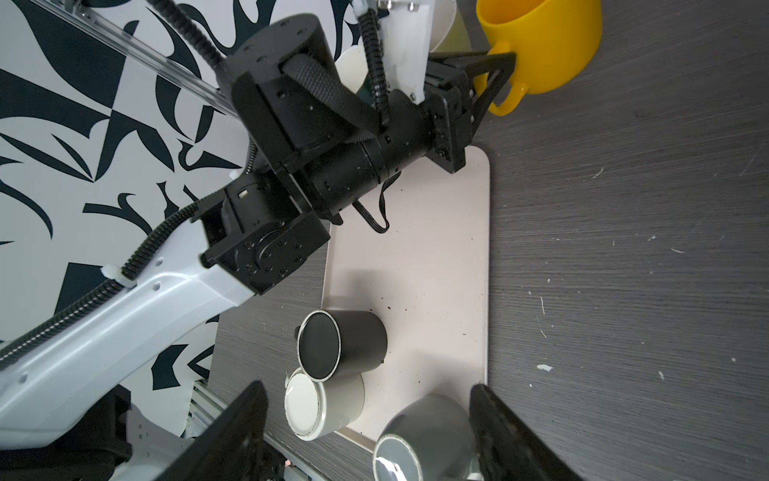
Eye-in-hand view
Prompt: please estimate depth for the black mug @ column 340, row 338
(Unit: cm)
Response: 31.7

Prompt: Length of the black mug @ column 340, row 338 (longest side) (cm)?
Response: 12.1

